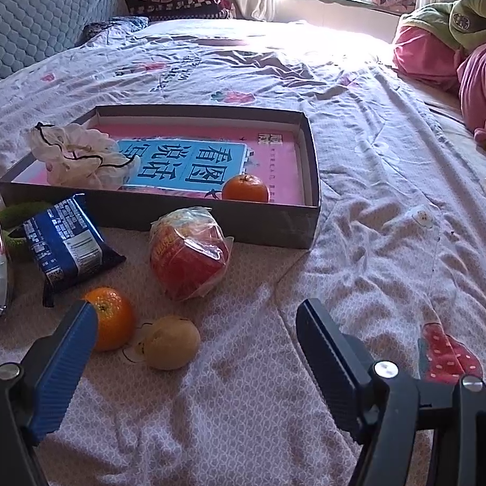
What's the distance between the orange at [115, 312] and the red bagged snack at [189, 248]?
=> Approx. 6.0 cm
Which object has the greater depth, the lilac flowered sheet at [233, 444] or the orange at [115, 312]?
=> The orange
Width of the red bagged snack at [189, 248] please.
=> Approx. 4.6 cm
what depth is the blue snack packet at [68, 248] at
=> Approx. 21.2 cm
